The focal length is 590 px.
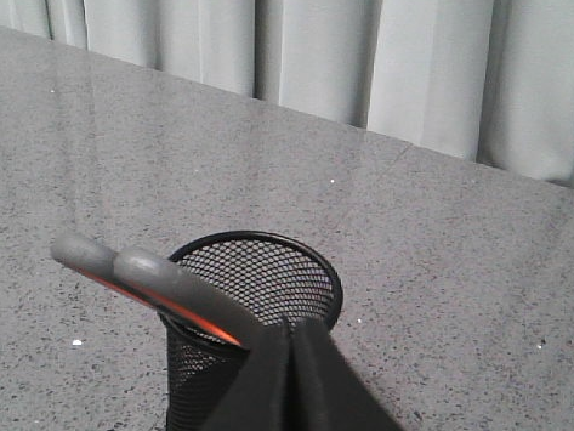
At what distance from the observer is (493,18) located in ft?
2.009

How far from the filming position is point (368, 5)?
666 mm

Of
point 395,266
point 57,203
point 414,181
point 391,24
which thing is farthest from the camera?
point 391,24

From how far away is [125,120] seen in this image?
2.173 feet

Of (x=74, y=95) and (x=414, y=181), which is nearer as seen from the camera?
(x=414, y=181)

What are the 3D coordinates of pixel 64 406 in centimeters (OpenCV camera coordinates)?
(-12.3, 10.6, 33.6)

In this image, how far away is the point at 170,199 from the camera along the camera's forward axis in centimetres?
53.1

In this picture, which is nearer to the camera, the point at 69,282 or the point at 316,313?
the point at 316,313

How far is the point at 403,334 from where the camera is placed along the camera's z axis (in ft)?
1.343

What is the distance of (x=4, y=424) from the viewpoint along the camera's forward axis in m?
0.323

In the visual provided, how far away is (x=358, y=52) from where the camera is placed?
2.259 ft

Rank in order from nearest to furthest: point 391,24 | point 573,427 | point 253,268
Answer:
point 253,268 → point 573,427 → point 391,24

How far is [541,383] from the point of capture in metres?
0.381

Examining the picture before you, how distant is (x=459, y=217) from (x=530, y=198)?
0.308 feet

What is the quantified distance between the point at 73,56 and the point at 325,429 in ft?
2.747

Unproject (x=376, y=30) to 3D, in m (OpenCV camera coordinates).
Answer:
(0.104, -0.213, 0.683)

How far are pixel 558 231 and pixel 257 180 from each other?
28.1cm

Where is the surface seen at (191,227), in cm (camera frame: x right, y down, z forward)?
(-8.0, 1.0, 49.6)

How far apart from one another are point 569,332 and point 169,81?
0.560 m

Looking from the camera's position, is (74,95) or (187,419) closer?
(187,419)

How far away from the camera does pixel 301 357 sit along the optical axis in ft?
0.316

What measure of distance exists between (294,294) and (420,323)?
5.38 inches

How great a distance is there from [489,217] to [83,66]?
554mm
